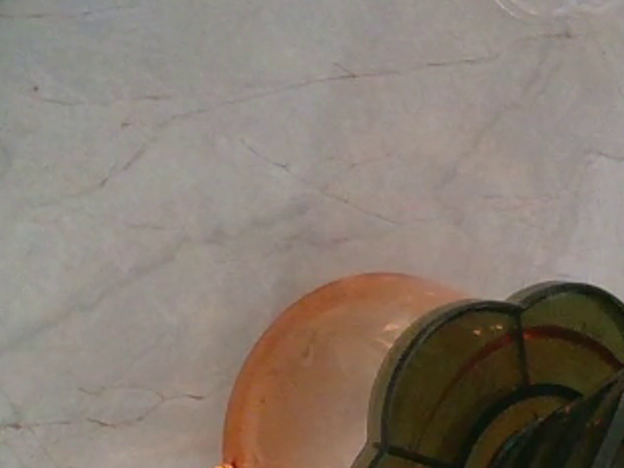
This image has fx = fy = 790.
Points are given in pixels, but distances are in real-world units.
Input: Find the distance between the spot at [413, 74] and the spot at [270, 365].
Output: about 11.1 centimetres
Input: Work out how far the spot at [483, 104] is from the camera's viewpoint.
Output: about 28.4 centimetres
Input: What depth does the camera see the spot at [298, 76] at?
Output: about 25.4 centimetres
Input: Estimate the distance from the camera to the spot at [413, 74].
Output: about 27.2 centimetres
Input: When you look at this picture and think about how far things are from the camera, which would you say is nearer, the spot at [280, 269] or the spot at [537, 62]?
Output: the spot at [280, 269]
Input: What's the as-the-crow-flies distance from the spot at [445, 126] to the spot at [298, 76]?
Output: about 5.7 centimetres
